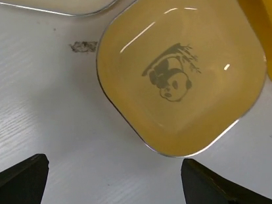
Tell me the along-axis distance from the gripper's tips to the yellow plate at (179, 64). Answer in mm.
135 mm

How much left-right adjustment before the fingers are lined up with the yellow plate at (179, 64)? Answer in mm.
right: 61 mm

